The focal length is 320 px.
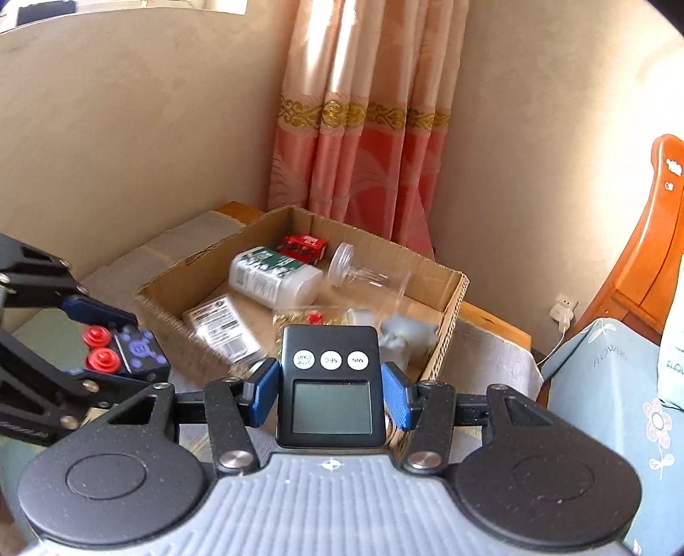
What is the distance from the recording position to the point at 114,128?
11.89 inches

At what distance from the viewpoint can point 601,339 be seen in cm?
63.0

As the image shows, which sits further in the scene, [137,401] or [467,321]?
[467,321]

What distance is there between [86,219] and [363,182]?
588 millimetres

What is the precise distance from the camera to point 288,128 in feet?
1.724

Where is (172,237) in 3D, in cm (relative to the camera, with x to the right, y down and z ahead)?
(-24.5, -8.5, 44.0)

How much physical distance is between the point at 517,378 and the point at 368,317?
21.5 cm

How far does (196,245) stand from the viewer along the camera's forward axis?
0.429 metres

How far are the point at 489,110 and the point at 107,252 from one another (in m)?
1.027

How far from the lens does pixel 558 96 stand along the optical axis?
62.2 cm

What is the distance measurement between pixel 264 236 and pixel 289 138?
257 millimetres

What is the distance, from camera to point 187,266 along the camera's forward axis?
295mm

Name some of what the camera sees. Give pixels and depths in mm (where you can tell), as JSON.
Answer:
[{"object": "flat labelled pack", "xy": [222, 325], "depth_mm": 301}, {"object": "box", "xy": [453, 317], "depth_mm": 289}, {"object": "red toy", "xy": [303, 248], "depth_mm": 391}, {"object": "black digital timer", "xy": [330, 385], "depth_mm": 121}, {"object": "clear jar", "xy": [364, 273]}]

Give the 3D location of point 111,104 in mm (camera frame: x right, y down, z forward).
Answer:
(-281, -239, 278)

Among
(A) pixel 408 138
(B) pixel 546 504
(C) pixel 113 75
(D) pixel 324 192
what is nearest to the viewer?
(B) pixel 546 504

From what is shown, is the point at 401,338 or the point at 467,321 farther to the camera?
the point at 467,321

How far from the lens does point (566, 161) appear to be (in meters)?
0.712

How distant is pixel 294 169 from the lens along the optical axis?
569 mm
